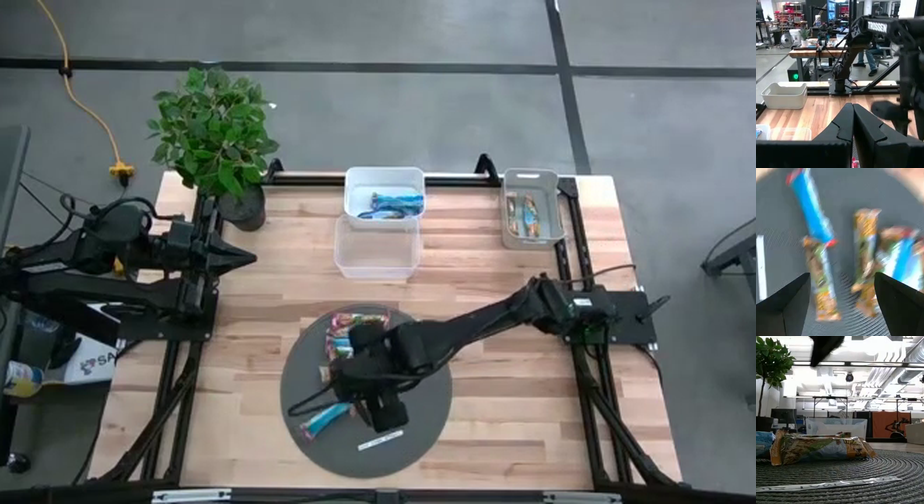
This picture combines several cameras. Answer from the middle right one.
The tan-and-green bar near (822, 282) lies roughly 11.2 cm from the fingertips.
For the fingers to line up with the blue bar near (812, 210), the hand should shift 3.4 cm left.
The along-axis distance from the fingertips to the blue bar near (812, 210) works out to 12.9 cm.
